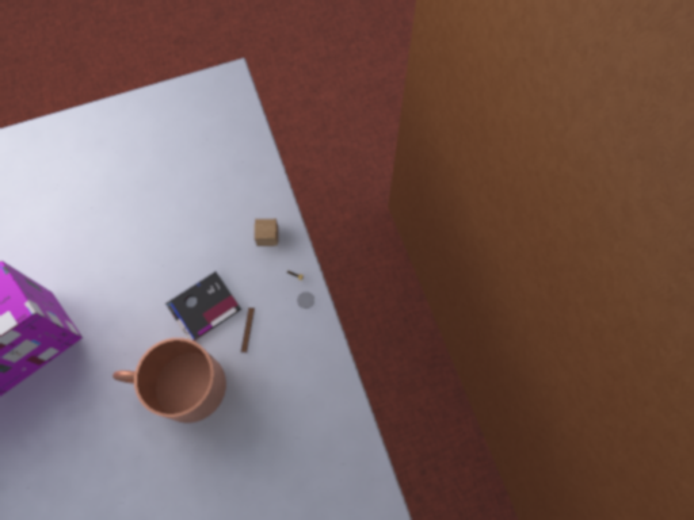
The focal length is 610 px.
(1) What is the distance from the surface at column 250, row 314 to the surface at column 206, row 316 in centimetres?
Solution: 5.6 centimetres.
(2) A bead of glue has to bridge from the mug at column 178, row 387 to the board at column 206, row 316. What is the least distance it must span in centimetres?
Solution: 1.0 centimetres.
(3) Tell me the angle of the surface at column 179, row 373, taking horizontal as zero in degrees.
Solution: 0 deg.
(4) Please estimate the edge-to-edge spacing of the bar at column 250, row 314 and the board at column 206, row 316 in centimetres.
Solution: 0.8 centimetres.
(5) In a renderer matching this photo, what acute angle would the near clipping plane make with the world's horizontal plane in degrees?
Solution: 20 deg.
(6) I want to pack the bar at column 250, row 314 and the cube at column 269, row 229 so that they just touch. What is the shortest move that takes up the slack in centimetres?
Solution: 8.7 centimetres.
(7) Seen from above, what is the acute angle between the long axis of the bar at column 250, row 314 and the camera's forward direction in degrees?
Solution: 8 deg.
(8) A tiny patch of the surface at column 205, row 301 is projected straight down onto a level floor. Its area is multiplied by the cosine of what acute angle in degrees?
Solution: 0 deg.
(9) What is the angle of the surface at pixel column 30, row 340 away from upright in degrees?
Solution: 0 deg.
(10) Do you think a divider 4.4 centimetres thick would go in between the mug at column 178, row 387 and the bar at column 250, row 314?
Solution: No.
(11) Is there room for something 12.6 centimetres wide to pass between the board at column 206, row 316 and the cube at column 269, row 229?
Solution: No.
